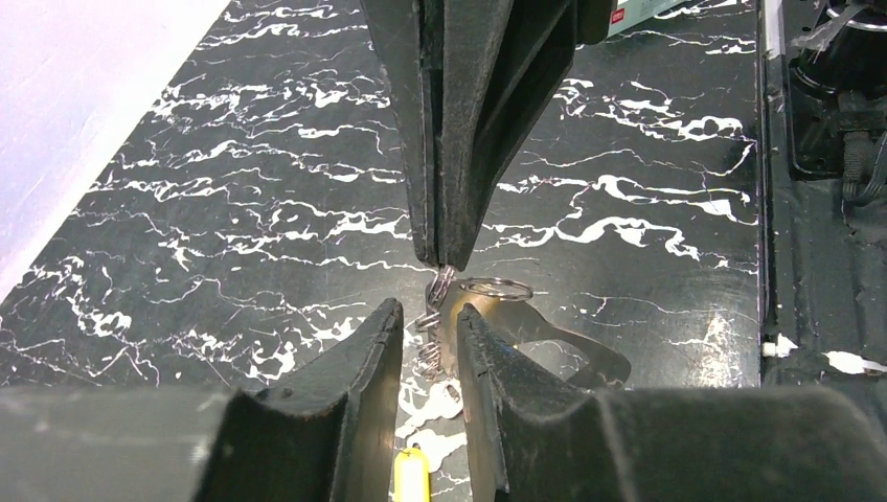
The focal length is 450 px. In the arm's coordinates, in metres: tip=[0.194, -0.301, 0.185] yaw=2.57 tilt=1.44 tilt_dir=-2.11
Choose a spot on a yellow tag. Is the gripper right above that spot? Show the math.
Yellow tag: pixel (411, 460)
Where the gripper would land: (501, 420)
Offset right in the picture: about -0.057 m
Offset up in the picture: about -0.024 m
Picture right, in the arm's axes = (cos(yaw), sin(yaw)) = (cos(2.57), sin(2.57)) = (-0.841, 0.541)
Picture up, in the arm's axes = (-sin(yaw), cos(yaw)) = (-0.541, -0.841)
Move = offset right * picture right + offset up * picture up = -0.057 * (-0.841, 0.541) + (-0.024) * (-0.541, -0.841) = (0.061, -0.011) m
Goal = tip + move = (0.194, -0.301) + (0.061, -0.011) = (0.255, -0.312) m
Length of the move = sqrt(0.061^2 + (-0.011)^2) = 0.062 m
Lined up (within 0.02 m)? 0.062 >= 0.02, so no
